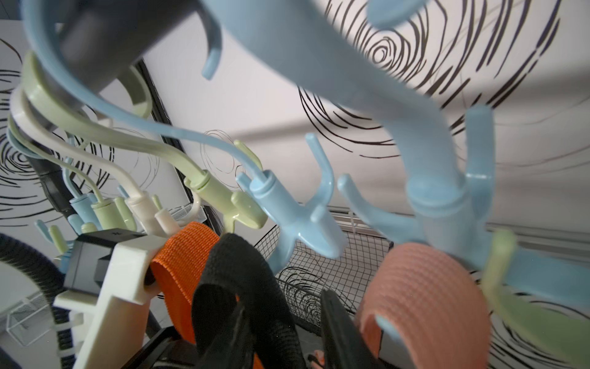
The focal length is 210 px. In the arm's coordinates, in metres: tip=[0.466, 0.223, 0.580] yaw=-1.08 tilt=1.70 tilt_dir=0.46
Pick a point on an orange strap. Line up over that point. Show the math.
Orange strap: at (188, 252)
Where the gripper would land: (290, 301)
Error right in the image ≈ -0.069 m
Error up in the image ≈ 0.043 m
Image right, in the arm's axes = (cos(yaw), sin(yaw)) = (cos(-1.08), sin(-1.08)) = (0.471, -0.882)
Image up, in the arm's axes = (-sin(yaw), cos(yaw)) = (0.882, 0.471)
Move = error right × image right + error up × image up = -0.069 × (0.471, -0.882) + 0.043 × (0.882, 0.471) = (0.005, 0.081) m
Goal = tip + move = (0.466, 0.223) + (0.005, 0.081) = (0.471, 0.304) m
Distance to move = √(0.005² + 0.081²) = 0.081 m
Lined up to begin with (within 0.02 m)? 0.081 ≥ 0.02, so no
